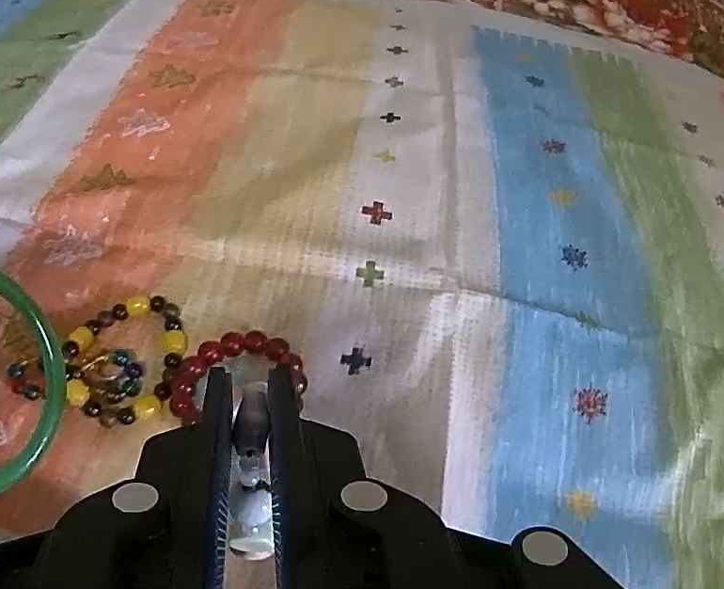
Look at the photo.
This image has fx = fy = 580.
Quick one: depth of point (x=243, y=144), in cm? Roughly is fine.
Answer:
Depth: 41 cm.
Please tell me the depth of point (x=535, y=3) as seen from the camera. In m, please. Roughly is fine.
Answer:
Roughly 0.65 m from the viewpoint.
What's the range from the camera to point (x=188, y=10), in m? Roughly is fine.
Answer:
0.52 m from the camera.
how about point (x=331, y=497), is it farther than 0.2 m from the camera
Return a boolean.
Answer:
False
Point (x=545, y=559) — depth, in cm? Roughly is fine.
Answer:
Depth: 7 cm.
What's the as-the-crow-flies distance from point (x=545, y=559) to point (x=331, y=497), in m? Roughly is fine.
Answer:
Roughly 0.03 m.
